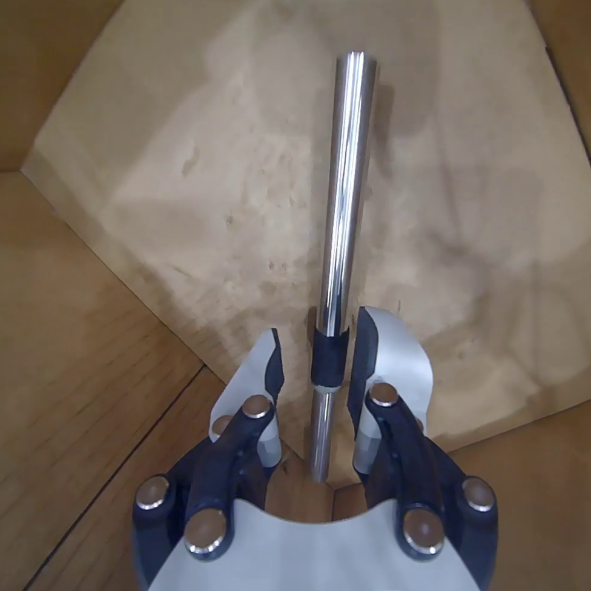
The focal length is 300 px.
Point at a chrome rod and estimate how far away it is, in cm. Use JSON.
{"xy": [346, 180], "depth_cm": 11.1}
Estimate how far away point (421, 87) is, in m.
0.112
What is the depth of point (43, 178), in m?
0.144
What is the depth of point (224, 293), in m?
0.165
